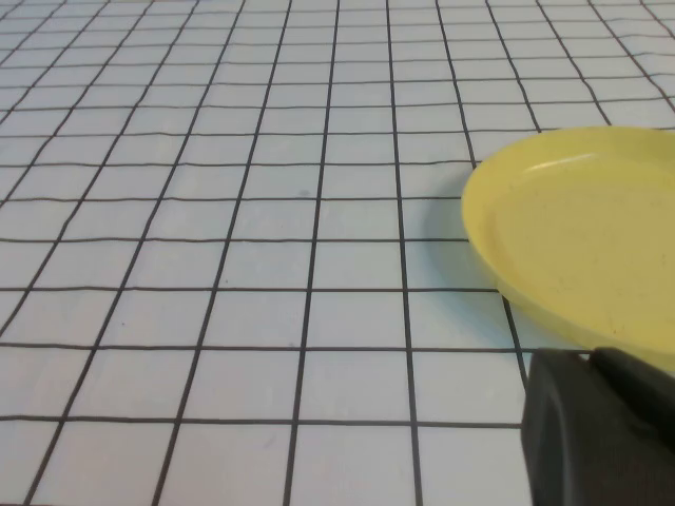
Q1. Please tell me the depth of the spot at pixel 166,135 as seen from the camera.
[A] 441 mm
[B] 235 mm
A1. [A] 441 mm

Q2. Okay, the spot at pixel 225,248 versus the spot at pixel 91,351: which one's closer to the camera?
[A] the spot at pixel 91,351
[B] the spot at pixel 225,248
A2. [A] the spot at pixel 91,351

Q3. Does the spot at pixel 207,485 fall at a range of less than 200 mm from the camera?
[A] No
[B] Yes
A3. [A] No

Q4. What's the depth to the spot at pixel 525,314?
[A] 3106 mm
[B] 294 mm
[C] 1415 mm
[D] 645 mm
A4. [B] 294 mm

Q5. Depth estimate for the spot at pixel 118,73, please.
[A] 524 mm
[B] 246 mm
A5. [A] 524 mm

